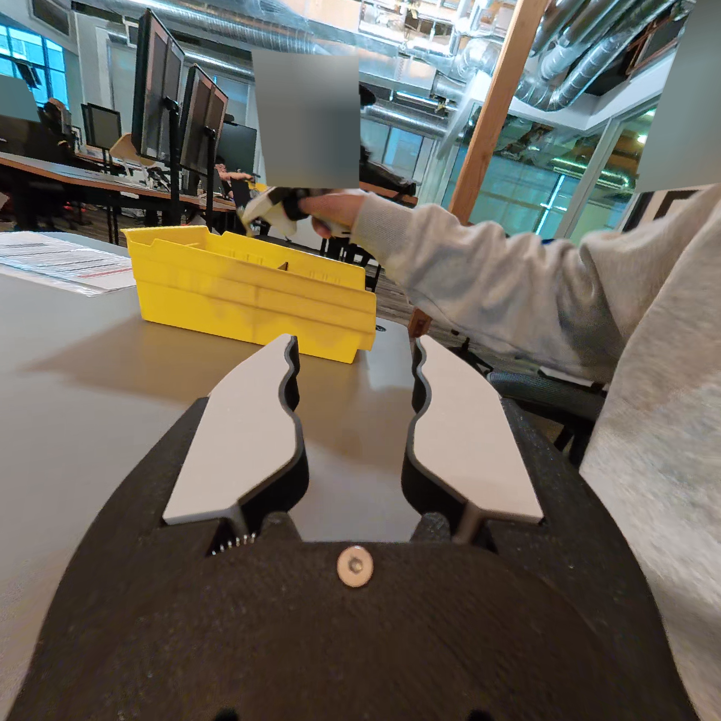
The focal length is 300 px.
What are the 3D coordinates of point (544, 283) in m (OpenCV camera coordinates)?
(0.225, -0.094, 0.369)

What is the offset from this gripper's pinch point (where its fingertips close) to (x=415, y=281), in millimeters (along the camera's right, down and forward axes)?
(75, -95, 257)

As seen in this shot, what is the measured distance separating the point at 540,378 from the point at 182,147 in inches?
54.16

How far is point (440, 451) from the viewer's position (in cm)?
7.5

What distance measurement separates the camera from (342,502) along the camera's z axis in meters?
0.21

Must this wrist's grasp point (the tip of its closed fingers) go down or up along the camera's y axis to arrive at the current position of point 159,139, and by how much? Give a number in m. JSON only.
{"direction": "up", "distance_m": 0.661}

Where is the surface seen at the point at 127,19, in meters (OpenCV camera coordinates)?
(-3.778, -5.517, 4.897)

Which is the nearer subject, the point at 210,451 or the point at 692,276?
the point at 210,451

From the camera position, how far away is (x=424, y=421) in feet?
0.27

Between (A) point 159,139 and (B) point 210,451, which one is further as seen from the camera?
(A) point 159,139

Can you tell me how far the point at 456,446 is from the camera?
2.98 inches

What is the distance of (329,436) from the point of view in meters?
0.27

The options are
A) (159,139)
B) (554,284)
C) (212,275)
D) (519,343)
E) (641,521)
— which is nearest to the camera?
(641,521)

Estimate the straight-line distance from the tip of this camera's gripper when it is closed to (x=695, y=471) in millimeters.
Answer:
249

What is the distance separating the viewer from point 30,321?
1.018ft

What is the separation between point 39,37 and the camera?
16.199ft

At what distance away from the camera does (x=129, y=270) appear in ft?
1.73

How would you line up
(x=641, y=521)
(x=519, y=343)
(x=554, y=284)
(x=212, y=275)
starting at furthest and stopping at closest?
(x=519, y=343), (x=554, y=284), (x=212, y=275), (x=641, y=521)

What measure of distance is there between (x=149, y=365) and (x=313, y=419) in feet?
0.55

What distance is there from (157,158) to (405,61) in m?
4.60

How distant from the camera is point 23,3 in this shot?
180.48 inches

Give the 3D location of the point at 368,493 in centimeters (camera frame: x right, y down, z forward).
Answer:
(0.6, 9.7, 22.1)

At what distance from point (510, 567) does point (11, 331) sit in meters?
0.43

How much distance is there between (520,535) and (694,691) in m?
0.20

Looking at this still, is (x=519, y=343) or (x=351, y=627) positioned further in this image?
(x=519, y=343)

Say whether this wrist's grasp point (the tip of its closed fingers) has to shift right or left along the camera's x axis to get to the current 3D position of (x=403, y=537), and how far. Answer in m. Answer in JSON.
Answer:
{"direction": "right", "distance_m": 0.029}

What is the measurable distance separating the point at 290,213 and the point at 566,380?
149.9cm
